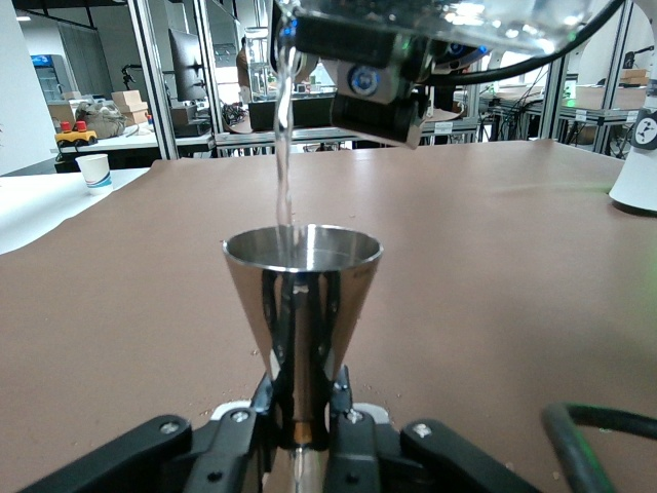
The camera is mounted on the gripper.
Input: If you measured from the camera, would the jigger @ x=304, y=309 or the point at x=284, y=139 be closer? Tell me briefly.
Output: The jigger @ x=304, y=309, it seems.
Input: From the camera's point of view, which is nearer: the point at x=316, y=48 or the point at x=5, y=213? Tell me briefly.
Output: Should be the point at x=316, y=48.
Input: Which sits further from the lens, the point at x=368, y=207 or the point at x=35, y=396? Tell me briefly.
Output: The point at x=368, y=207 is farther.
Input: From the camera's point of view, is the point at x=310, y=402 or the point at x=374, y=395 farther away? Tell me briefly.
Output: That's the point at x=374, y=395.
